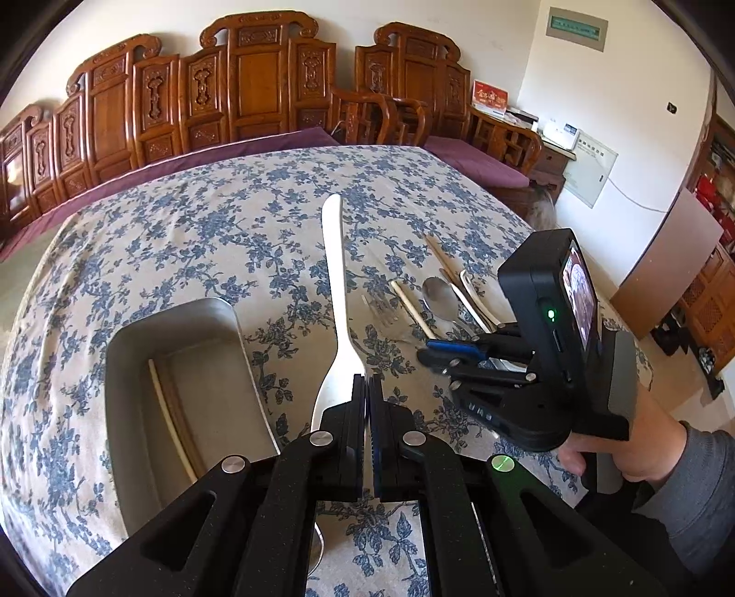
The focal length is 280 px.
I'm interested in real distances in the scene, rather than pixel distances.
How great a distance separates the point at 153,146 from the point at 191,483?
131.5 centimetres

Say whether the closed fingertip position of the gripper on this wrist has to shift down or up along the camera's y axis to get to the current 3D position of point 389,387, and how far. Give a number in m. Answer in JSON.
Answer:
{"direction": "down", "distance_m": 0.029}

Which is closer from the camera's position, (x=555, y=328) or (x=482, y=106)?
(x=555, y=328)

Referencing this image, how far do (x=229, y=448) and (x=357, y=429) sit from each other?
0.153m

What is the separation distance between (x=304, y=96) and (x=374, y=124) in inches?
18.83

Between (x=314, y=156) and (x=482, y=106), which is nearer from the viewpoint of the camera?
(x=314, y=156)

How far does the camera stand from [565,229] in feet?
0.466

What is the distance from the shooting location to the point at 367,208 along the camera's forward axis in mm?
419

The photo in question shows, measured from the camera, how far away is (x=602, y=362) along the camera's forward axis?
0.116m

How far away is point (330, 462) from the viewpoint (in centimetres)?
7.5

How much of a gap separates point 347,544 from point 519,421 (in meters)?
0.141

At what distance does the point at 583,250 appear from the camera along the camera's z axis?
54.86 inches

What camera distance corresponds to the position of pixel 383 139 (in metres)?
0.744

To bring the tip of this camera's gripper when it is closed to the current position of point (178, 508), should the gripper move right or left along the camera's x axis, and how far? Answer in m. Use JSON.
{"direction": "left", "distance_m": 0.046}

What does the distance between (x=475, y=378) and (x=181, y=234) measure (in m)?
0.409

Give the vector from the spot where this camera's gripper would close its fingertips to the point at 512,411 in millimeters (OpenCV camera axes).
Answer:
(84, 23, 10)

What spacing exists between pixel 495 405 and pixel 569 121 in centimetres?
194.4

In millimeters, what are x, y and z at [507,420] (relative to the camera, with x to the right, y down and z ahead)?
(79, 61, 137)

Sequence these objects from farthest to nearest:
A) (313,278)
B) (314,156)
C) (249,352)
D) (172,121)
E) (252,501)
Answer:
(172,121)
(314,156)
(313,278)
(249,352)
(252,501)

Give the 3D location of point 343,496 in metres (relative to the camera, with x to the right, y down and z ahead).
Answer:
(-0.007, 0.052, 0.067)

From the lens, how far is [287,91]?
0.918 m

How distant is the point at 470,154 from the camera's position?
3.461 feet

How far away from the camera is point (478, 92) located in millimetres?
1217

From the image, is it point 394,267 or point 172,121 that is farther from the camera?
point 172,121

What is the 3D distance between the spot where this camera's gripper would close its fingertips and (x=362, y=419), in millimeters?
38

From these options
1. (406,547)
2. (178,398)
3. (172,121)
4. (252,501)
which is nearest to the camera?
(252,501)

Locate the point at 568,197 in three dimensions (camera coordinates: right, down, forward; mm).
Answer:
(1307, -746, 1380)
